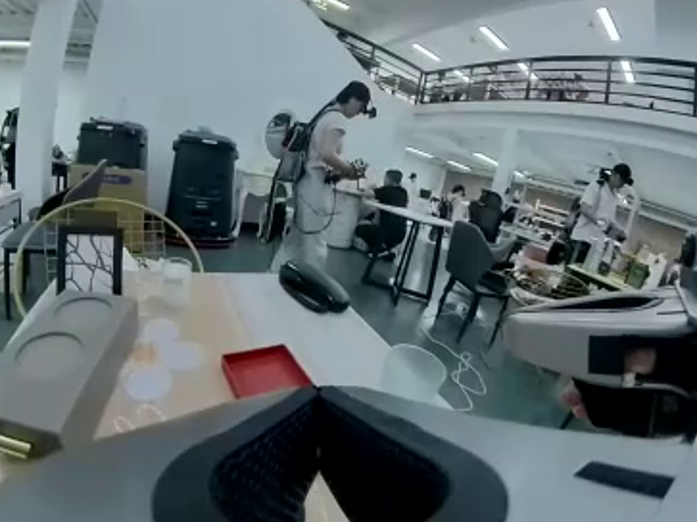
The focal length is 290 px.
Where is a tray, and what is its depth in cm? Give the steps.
Location: (265, 371)
Edge pixels: (225, 378), (299, 363)
Size in the image = sqrt((299 - 225)**2 + (378 - 363)**2) = 76 px
Real size ~ 10.7 cm
Distance from the camera = focal length * real size / size in the image = 290 * 10.7 / 76 = 40.8 cm
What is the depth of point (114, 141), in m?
1.961
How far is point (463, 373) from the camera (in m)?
1.516
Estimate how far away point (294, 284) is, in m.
0.659
